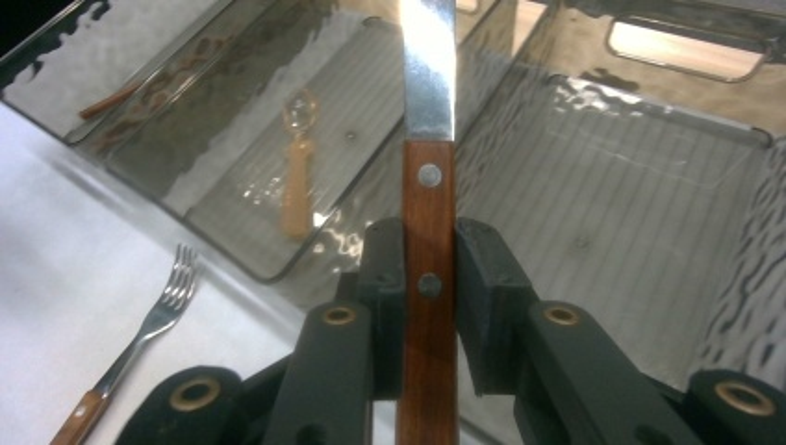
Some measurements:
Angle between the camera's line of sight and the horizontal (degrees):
61 deg
